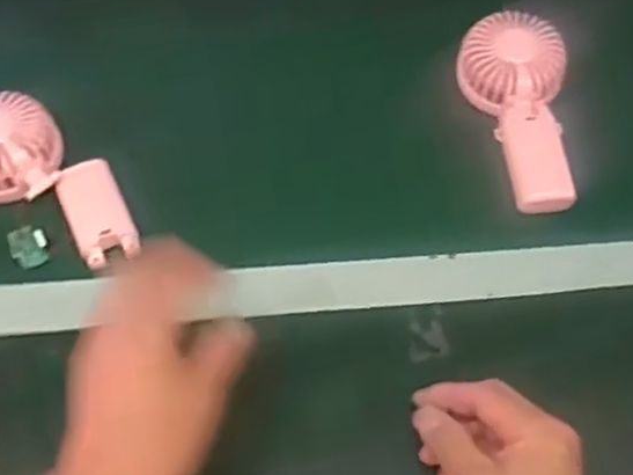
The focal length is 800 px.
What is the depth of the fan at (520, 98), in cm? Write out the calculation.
Opposite edges: (507, 10), (522, 213)
Actual size ~ 16.5 cm
Size in the image = sqrt((522 - 507)**2 + (213 - 10)**2) = 204 px
Distance = focal length * actual size / size in the image = 800 * 16.5 / 204 = 64.7 cm
